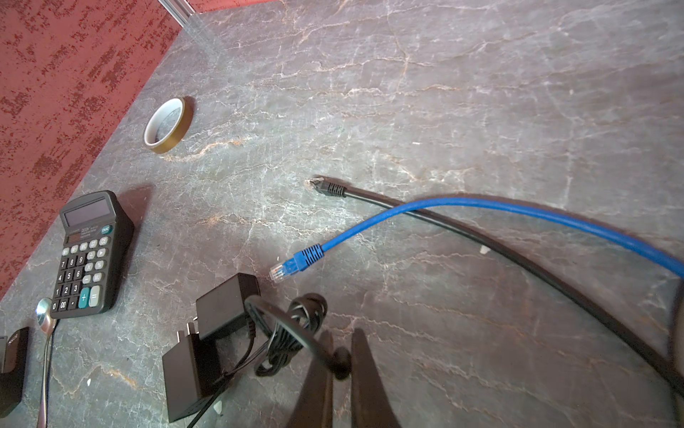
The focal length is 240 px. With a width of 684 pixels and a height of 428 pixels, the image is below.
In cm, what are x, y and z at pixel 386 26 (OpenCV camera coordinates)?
(5.7, -19.9, 28.1)

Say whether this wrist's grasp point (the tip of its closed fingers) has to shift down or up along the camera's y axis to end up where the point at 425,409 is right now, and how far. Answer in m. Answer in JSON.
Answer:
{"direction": "down", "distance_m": 0.067}

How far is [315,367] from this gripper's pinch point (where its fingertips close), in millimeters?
21

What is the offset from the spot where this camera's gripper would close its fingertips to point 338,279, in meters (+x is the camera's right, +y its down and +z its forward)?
(0.002, 0.005, 0.104)

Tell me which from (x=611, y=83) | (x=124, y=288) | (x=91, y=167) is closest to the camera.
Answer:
(x=611, y=83)

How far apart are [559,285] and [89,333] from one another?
1.560 feet

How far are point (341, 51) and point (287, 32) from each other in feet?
0.398

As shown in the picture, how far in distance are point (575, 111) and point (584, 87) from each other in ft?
0.065

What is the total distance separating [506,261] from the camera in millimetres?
159

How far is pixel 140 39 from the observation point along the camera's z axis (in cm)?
53.1

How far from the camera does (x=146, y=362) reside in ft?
0.807

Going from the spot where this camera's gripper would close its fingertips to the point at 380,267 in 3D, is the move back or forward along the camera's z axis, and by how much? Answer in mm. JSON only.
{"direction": "forward", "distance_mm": 95}

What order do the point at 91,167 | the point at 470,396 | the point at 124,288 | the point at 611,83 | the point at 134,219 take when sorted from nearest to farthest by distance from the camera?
1. the point at 470,396
2. the point at 611,83
3. the point at 124,288
4. the point at 134,219
5. the point at 91,167

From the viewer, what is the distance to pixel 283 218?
0.798 feet

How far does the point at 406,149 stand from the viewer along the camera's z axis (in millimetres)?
216

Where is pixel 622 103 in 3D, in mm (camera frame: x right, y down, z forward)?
(195, -66, 164)

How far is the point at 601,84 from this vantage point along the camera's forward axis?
17.3 cm

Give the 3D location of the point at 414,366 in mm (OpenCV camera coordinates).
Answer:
(50, 98, 159)

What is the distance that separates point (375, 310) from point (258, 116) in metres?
0.264

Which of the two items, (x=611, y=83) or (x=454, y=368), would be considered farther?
(x=611, y=83)

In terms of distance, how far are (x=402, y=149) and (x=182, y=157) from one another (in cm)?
31.7

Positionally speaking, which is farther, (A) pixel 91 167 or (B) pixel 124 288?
(A) pixel 91 167

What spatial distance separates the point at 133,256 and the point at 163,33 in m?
0.525

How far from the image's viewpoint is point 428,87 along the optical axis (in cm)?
23.0

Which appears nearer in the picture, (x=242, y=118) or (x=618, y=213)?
(x=618, y=213)

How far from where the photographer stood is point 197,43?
0.475 m

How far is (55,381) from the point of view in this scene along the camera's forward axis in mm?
290
